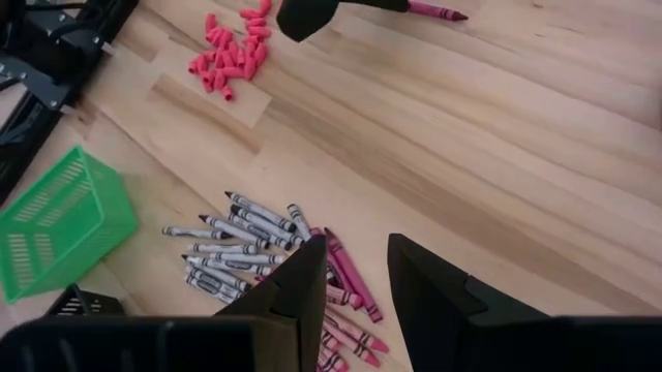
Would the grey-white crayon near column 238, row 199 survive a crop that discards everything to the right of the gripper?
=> Yes.
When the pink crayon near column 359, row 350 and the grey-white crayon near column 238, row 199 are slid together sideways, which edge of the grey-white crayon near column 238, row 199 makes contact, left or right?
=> Right.
